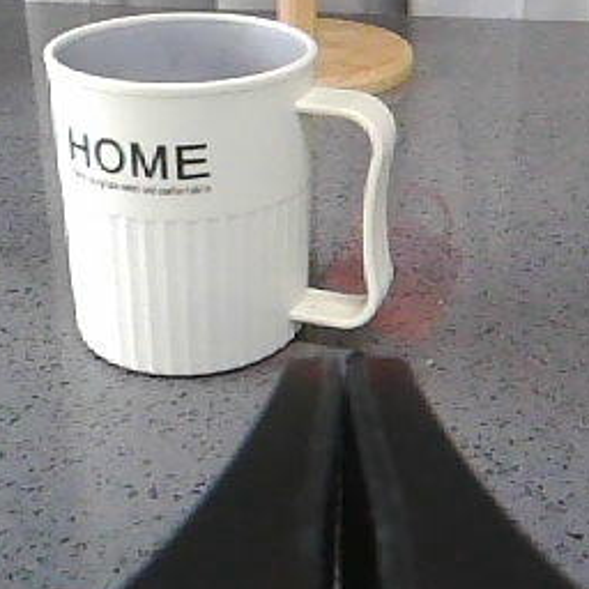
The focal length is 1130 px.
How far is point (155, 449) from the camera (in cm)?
31.7
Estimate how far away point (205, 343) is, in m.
0.344
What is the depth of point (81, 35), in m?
0.363
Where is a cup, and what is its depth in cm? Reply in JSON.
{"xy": [178, 106], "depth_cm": 31.1}
